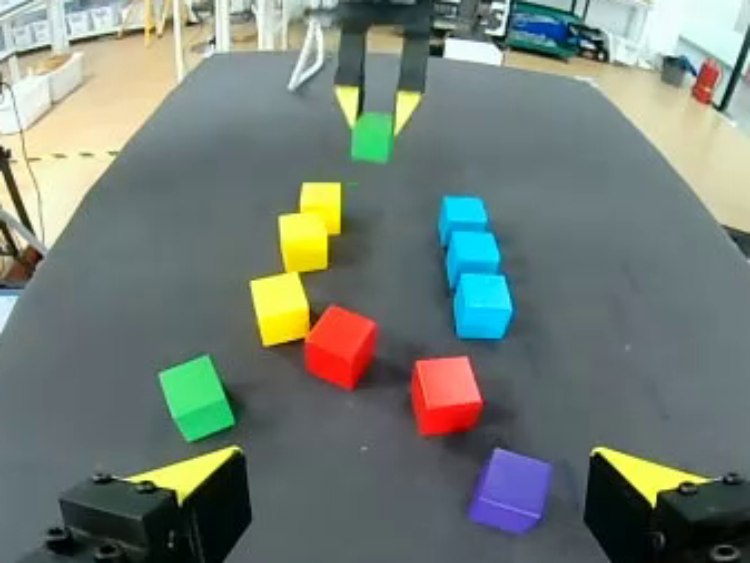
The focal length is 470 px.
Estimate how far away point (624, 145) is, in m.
0.586
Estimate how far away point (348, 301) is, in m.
0.312
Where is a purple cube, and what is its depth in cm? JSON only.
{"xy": [512, 490], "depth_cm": 20.0}
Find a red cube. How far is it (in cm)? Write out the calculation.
Pixel: (448, 401)
Endpoints: (441, 358), (450, 431)
Span in pixels = √((450 - 441)² + (431 - 358)²) = 74 px
True span ≈ 4.0 cm
Depth = focal length · true span / span in pixels = 470 · 4.0 / 74 = 25.4 cm
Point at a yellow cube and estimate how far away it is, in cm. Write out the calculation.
Pixel: (279, 297)
Endpoints: (275, 277), (287, 341)
Span in pixels = √((287 - 275)² + (341 - 277)²) = 65 px
True span ≈ 3.8 cm
Depth = focal length · true span / span in pixels = 470 · 3.8 / 65 = 27.5 cm
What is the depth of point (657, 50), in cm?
418.5
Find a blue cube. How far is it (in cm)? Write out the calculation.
Pixel: (481, 294)
Endpoints: (482, 274), (482, 339)
Span in pixels = 339 - 274 = 65 px
True span ≈ 4.1 cm
Depth = focal length · true span / span in pixels = 470 · 4.1 / 65 = 29.6 cm
